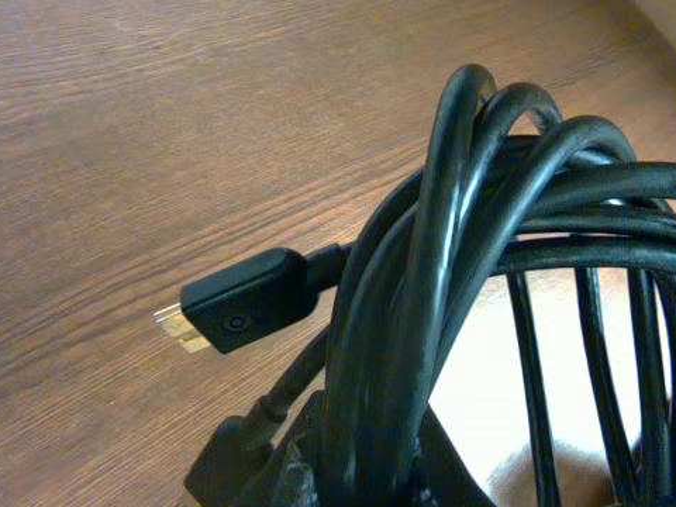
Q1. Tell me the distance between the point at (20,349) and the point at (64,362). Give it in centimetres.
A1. Best guess: 2.4 cm.

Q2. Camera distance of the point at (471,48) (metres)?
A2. The camera is 0.507 m from the point at (471,48).

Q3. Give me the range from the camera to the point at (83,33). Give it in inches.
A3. 14.6 in, roughly.

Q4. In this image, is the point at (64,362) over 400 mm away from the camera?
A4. No.

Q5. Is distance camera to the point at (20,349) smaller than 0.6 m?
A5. Yes.

